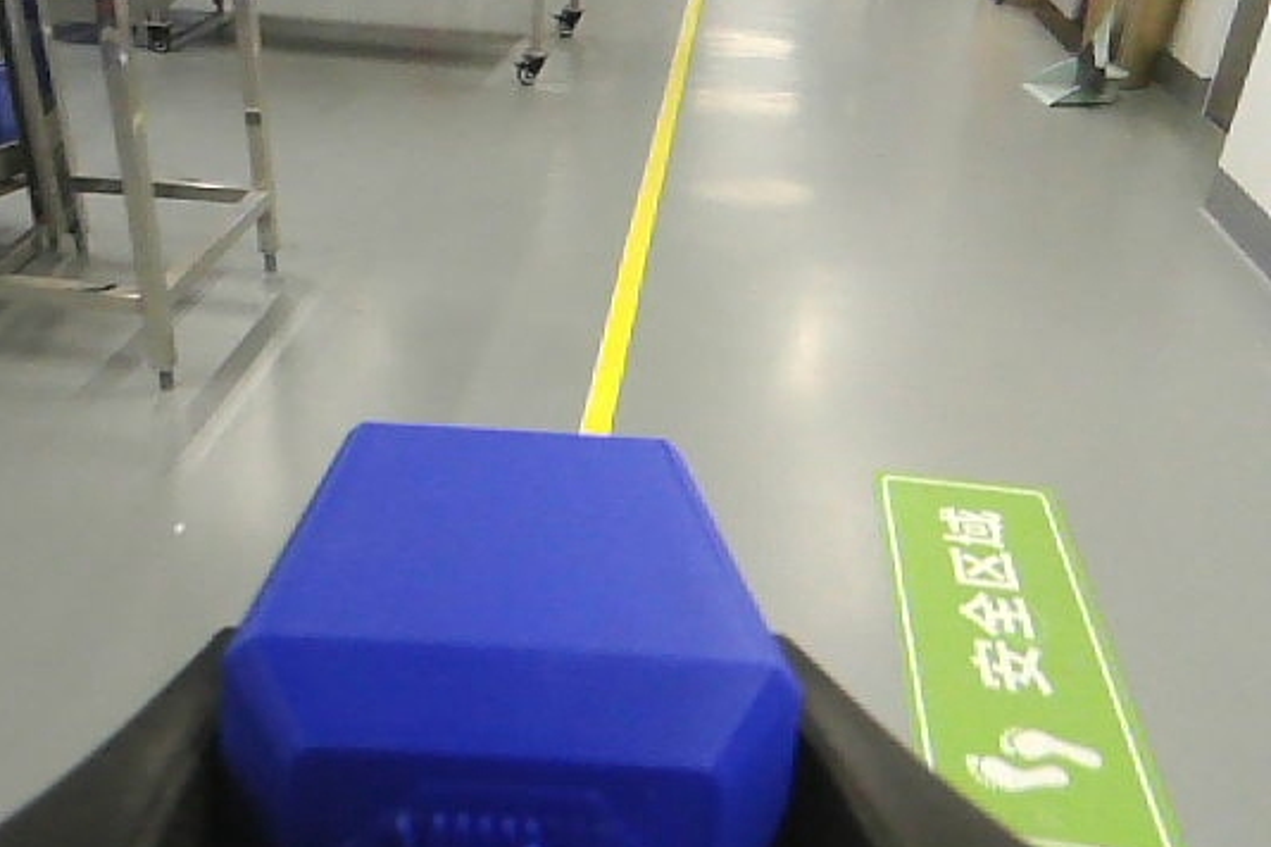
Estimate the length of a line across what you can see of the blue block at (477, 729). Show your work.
Actual size ≈ 4.5 cm
Opposite edges: (222, 729), (796, 729)
Size in pixels = 796 - 222 = 574 px
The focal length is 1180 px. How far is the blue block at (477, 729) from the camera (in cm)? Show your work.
Depth = focal length × actual size / size in pixels = 1180 × 4.5 / 574 = 9.3 cm
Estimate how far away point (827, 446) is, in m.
2.068
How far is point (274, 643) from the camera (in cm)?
9.3
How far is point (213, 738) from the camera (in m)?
0.093
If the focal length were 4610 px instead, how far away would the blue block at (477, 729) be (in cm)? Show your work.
Depth = focal length × actual size / size in pixels = 4610 × 4.5 / 574 = 36.1 cm
